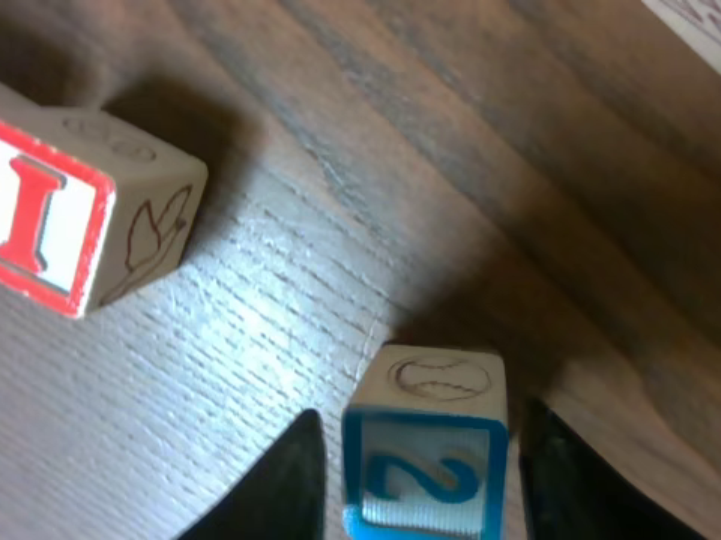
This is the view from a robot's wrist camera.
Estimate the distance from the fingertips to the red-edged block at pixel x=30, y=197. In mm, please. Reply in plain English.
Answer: 82 mm.
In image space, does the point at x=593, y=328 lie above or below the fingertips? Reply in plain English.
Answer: In the shot, the point at x=593, y=328 is above the fingertips.
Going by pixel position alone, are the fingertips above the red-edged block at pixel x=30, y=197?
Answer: No.
